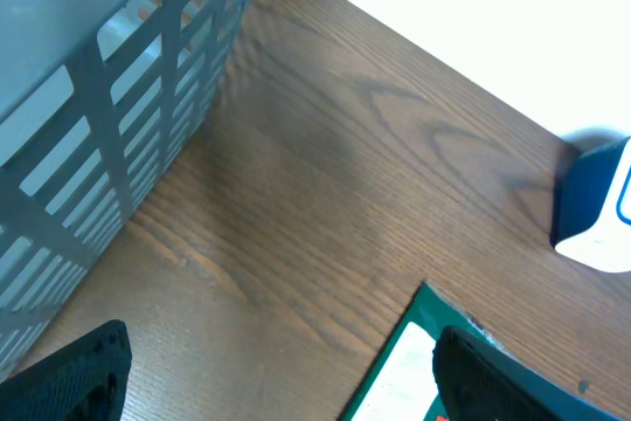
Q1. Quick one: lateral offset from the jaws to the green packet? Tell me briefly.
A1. From here, 9.9 cm to the right.

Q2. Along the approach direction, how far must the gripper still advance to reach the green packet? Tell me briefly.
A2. That'd be 14.9 cm.

